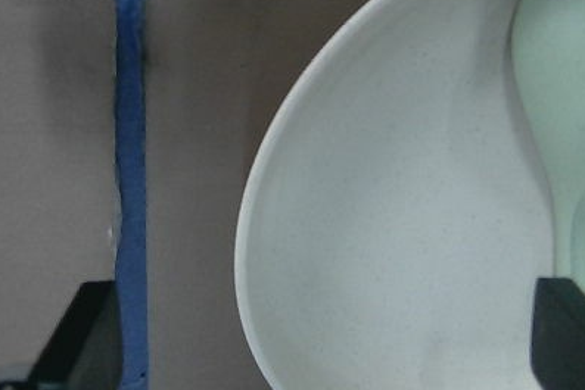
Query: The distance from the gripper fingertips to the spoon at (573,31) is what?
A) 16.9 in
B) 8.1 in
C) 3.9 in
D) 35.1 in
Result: C) 3.9 in
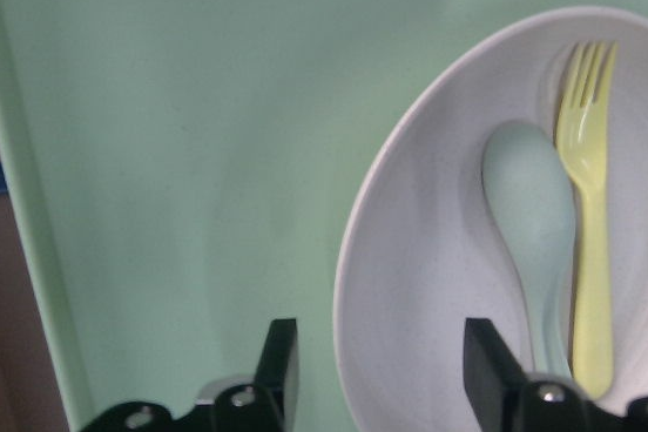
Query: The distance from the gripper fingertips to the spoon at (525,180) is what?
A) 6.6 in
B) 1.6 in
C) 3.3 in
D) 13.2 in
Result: C) 3.3 in
